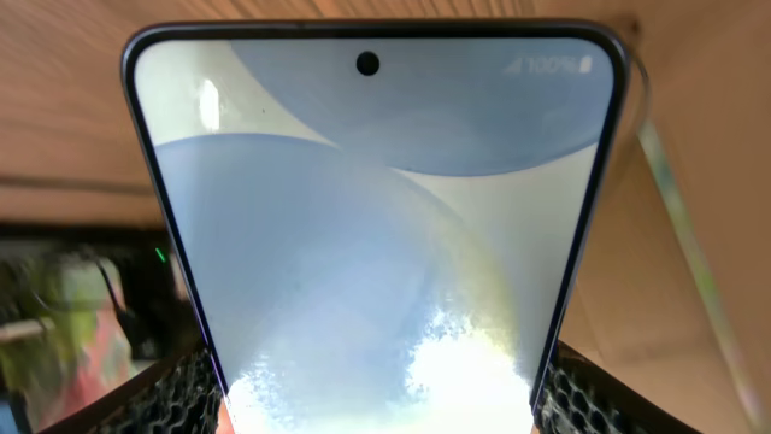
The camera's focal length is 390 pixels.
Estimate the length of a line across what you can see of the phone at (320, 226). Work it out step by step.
Real span ≈ 7.5 cm
Edges: (169, 228), (587, 225)
Span in the image = √((587 − 169)² + (228 − 225)²) = 418 px
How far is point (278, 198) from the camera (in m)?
0.067
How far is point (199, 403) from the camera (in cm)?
8.0
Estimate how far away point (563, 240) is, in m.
0.070
